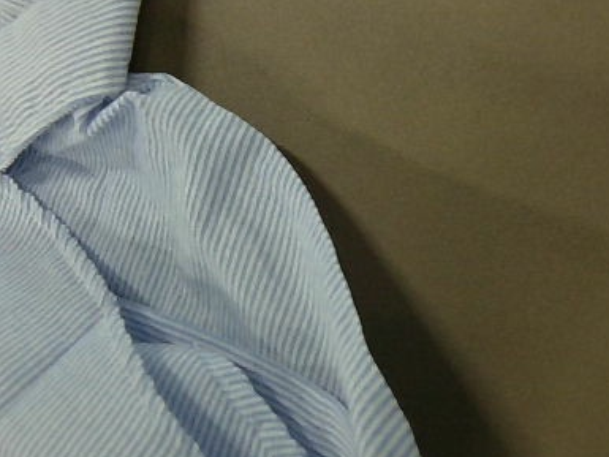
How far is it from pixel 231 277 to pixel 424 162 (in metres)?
0.061

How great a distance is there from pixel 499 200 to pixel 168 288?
10.1 cm

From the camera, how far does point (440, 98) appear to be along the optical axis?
19.0 cm

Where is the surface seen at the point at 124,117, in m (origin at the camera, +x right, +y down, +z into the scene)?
(-0.054, -0.033, 0.220)

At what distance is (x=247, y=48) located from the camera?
0.711 ft

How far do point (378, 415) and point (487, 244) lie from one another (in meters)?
0.052

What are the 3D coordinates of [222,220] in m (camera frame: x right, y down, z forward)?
(-0.023, -0.002, 0.203)

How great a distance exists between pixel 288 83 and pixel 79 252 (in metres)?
0.085

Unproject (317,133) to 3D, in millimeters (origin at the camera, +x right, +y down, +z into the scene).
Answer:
(4, -27, 205)

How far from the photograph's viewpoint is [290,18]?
8.29 inches

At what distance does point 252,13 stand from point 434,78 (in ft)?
0.199

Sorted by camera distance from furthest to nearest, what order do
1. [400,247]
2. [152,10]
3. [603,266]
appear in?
1. [152,10]
2. [400,247]
3. [603,266]

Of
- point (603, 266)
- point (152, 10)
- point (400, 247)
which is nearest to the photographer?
point (603, 266)

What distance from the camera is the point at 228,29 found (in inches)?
8.65

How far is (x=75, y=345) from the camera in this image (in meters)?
0.224

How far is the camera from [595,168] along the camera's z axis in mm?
173

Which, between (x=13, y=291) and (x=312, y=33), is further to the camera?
(x=13, y=291)

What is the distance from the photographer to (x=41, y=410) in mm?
220

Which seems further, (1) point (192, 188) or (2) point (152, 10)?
(2) point (152, 10)

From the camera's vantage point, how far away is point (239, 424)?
0.199m

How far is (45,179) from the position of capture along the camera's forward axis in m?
0.243

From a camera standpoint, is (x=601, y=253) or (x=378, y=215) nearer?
(x=601, y=253)

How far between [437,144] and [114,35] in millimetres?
103
